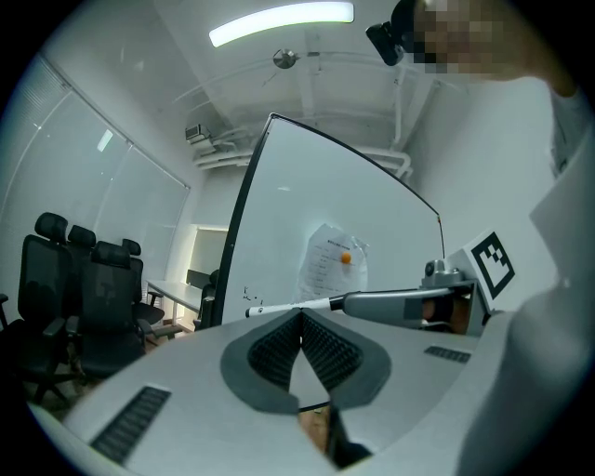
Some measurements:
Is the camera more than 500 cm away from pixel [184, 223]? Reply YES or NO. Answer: NO.
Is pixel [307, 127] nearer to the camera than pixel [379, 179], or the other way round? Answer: The closer one is pixel [307, 127].
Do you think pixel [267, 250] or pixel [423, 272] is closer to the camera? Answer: Pixel [267, 250] is in front.
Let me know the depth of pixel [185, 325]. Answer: 169.4 cm or so.
